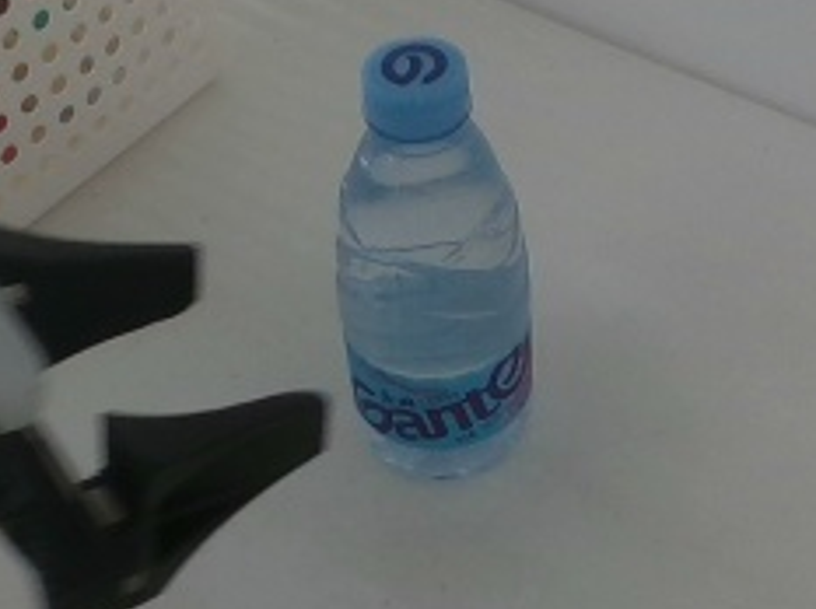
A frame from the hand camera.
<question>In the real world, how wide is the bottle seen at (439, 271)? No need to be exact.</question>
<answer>0.06 m.</answer>
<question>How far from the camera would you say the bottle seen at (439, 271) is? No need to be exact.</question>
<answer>0.49 m.</answer>
